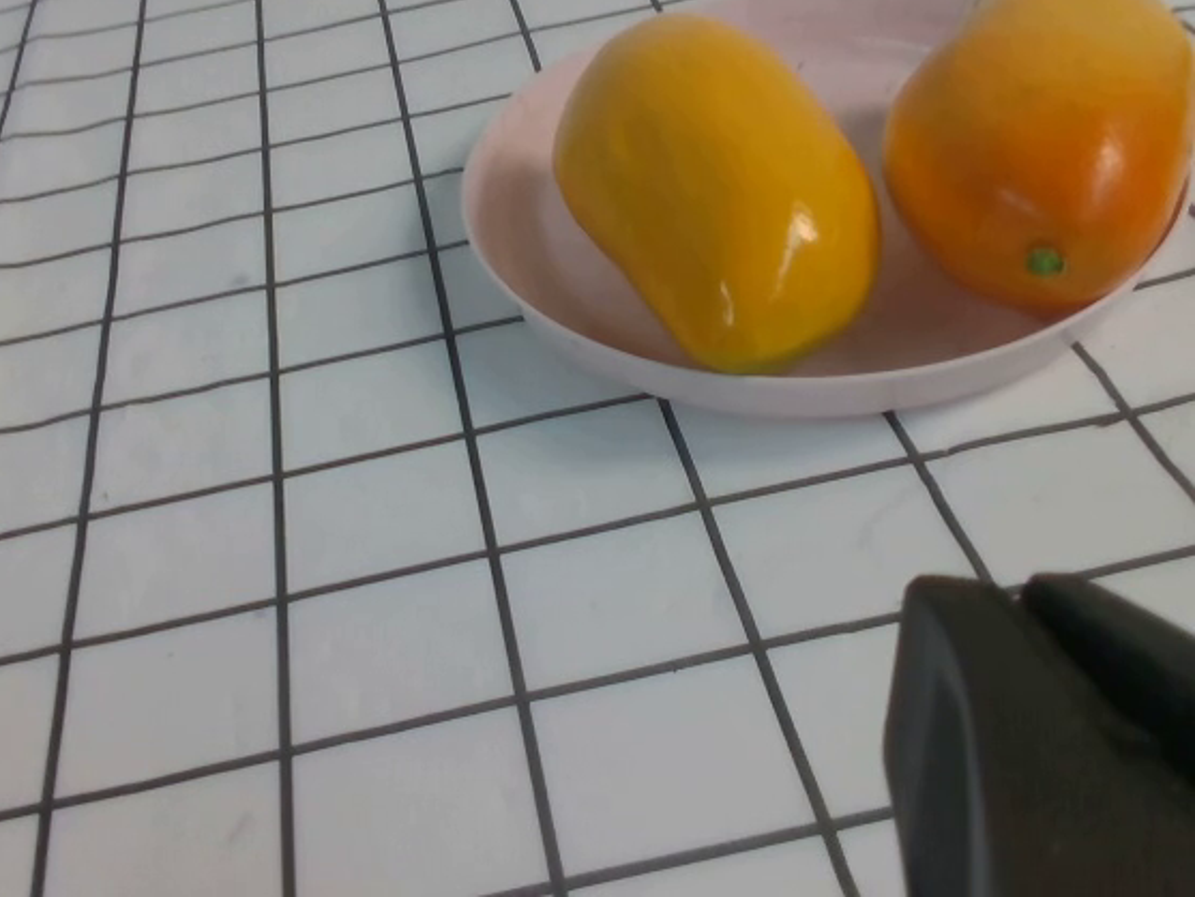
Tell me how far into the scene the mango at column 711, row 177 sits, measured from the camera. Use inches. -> 11.4 inches
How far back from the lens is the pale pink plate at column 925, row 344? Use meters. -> 0.311 meters
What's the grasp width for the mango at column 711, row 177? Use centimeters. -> 6.0 centimeters
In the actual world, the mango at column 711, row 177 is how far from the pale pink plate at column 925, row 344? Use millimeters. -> 69 millimeters
